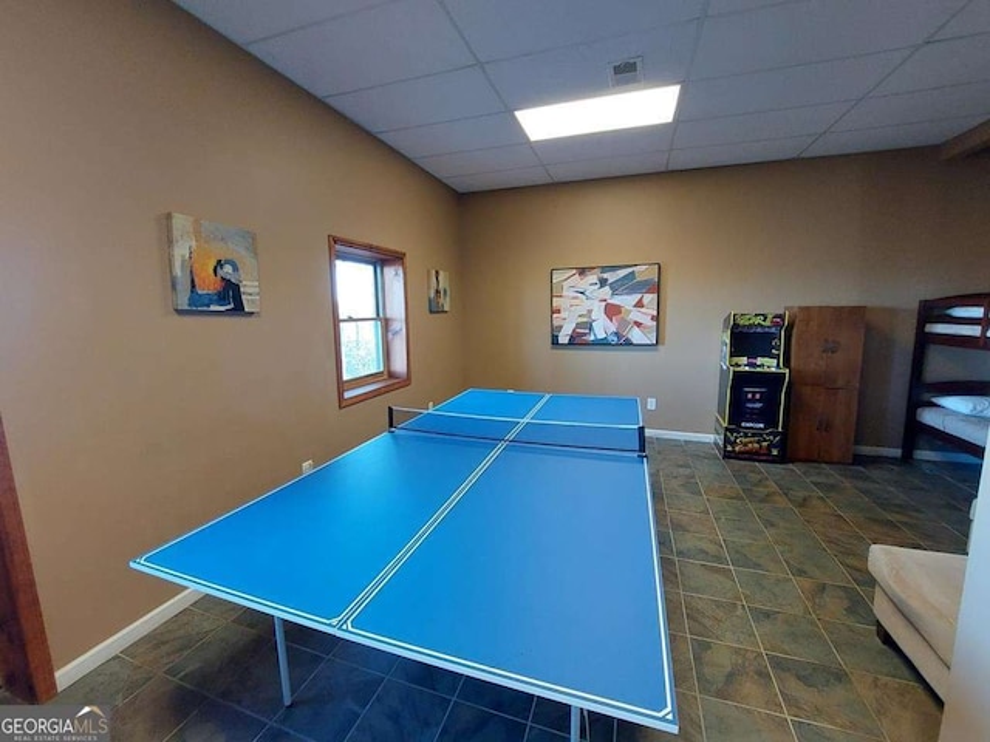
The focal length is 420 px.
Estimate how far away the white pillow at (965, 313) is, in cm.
316.0
